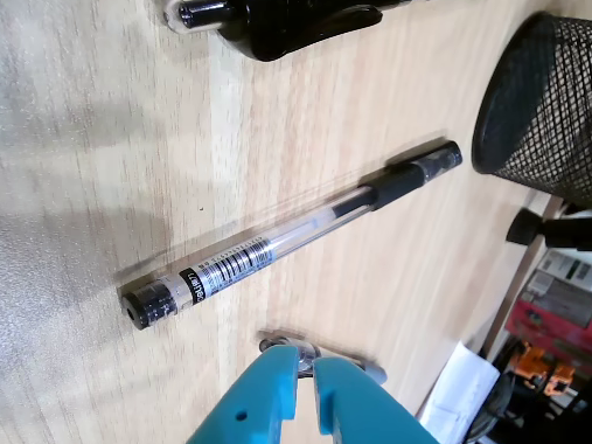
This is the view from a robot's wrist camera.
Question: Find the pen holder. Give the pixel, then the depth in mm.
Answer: (585, 106), 280 mm

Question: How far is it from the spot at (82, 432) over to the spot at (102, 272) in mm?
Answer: 67

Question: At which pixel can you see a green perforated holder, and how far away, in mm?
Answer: No green perforated holder in this image

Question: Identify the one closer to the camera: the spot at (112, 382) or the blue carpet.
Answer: Not in frame

